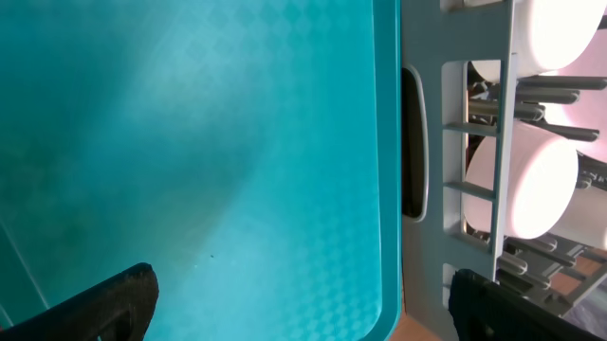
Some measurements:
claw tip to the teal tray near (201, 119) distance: 15 centimeters
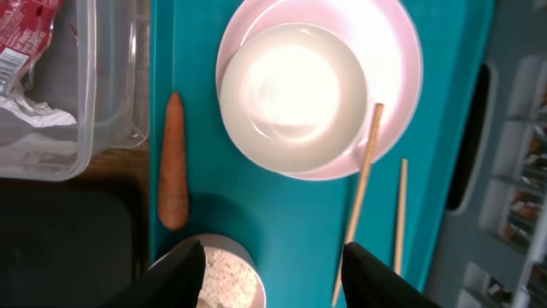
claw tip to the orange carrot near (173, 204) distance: 19 centimeters
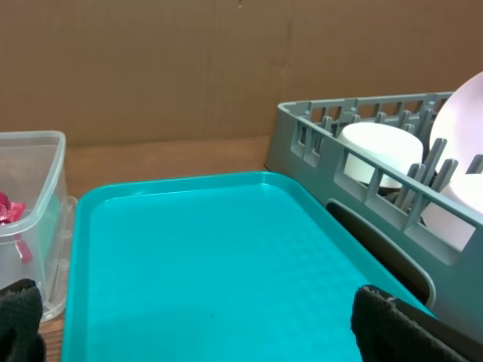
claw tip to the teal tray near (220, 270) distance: 24 centimeters
